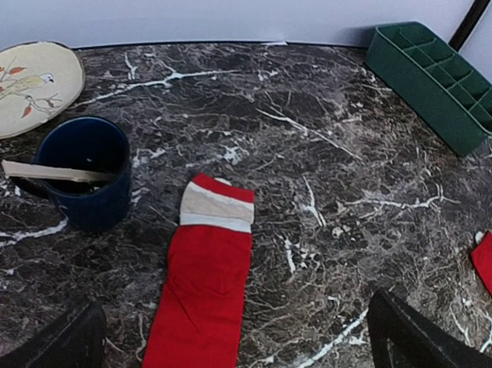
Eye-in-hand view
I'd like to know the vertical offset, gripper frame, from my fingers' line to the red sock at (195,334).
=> 7.0 in down relative to the gripper axis.
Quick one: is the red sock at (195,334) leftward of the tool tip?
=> Yes.
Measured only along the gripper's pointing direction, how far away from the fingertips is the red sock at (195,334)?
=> 4.2 in along the approach axis.
